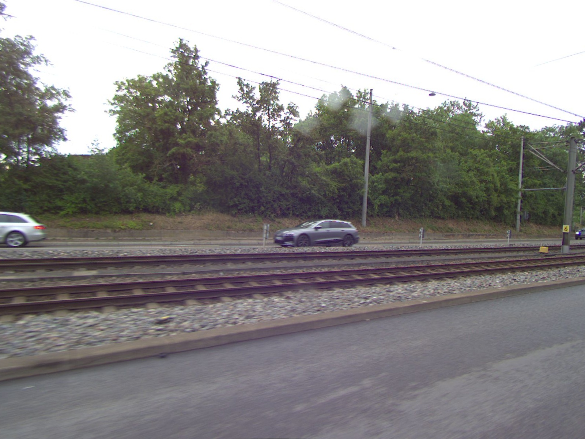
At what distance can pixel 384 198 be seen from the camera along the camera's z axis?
3361 cm

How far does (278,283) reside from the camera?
750 centimetres

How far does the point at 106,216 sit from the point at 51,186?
11.1 feet

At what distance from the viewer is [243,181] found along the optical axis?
2614 cm

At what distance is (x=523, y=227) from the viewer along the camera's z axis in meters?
47.5

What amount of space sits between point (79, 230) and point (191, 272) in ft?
45.6

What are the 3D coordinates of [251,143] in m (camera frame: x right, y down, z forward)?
(-3.25, -5.72, 28.36)

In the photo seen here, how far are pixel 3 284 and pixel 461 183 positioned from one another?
40882 millimetres

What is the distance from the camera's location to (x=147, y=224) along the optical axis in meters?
21.4

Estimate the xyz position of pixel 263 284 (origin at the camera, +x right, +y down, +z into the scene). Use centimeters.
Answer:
(-59, 126, 728)

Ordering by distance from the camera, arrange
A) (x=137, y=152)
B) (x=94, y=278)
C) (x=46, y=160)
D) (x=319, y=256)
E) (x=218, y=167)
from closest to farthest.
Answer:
(x=94, y=278) < (x=319, y=256) < (x=46, y=160) < (x=218, y=167) < (x=137, y=152)

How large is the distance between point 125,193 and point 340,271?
16821mm

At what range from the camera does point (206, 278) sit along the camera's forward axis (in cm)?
820

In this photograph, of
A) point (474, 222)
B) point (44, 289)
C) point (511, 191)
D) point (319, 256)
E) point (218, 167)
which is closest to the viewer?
point (44, 289)

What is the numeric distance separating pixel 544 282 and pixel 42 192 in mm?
23026

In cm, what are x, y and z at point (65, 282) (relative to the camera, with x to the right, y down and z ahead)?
(-466, 125, 722)

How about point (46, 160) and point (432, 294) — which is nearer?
point (432, 294)

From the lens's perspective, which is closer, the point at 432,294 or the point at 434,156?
the point at 432,294

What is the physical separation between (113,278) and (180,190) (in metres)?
17.2

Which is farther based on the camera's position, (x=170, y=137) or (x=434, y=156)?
(x=434, y=156)

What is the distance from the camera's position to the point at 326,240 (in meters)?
18.8

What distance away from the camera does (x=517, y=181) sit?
4907 centimetres

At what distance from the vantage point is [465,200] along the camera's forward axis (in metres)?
40.7
